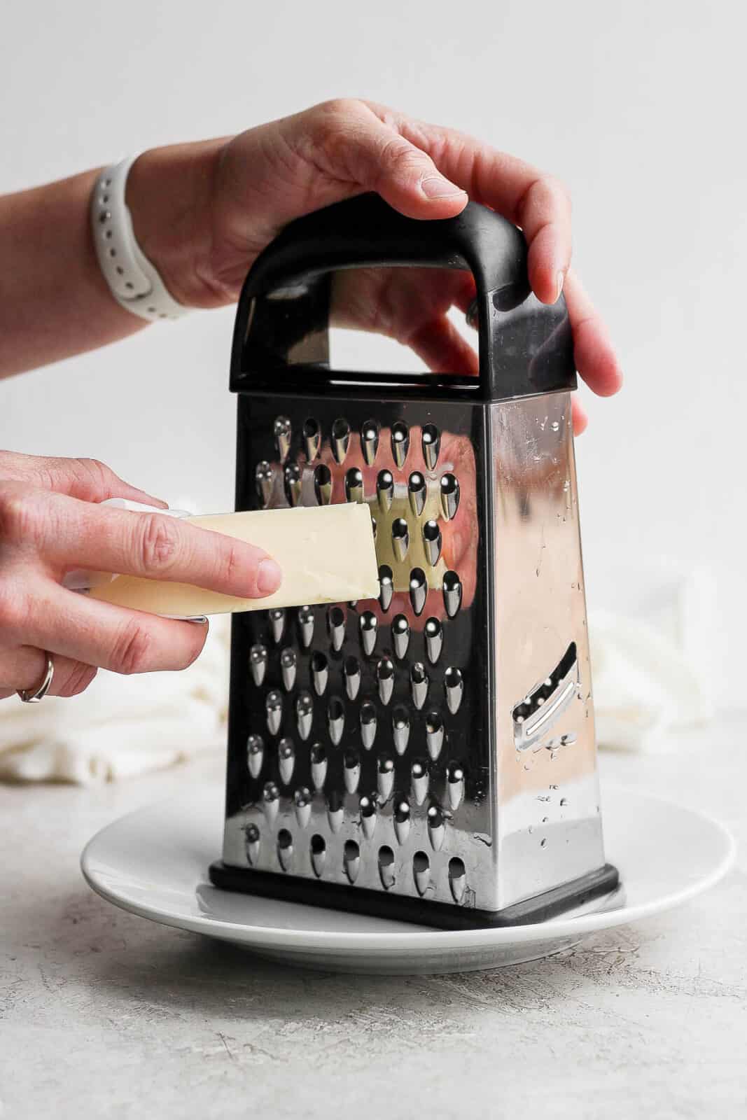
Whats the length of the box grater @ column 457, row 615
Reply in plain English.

About 24.3 cm, I think.

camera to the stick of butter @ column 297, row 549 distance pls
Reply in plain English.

59.6 cm from the camera.

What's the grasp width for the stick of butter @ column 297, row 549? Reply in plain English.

The stick of butter @ column 297, row 549: about 3.1 cm.

